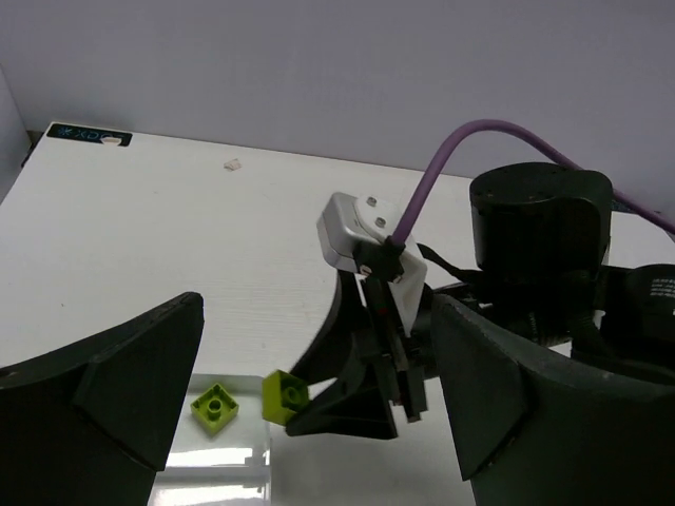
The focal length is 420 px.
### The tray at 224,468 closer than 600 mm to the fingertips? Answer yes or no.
yes

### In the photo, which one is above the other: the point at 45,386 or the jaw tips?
the jaw tips

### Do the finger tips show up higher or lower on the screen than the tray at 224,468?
higher

